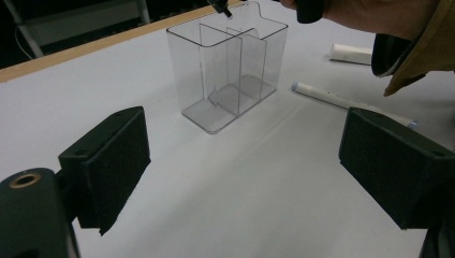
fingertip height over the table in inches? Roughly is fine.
4in
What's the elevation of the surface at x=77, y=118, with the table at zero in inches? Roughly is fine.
0in
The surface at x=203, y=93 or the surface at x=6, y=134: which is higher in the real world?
the surface at x=203, y=93
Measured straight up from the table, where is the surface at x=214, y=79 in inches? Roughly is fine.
3in
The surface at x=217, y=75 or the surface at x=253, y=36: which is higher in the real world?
the surface at x=253, y=36
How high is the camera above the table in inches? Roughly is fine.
7in
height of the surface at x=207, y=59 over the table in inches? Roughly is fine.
4in
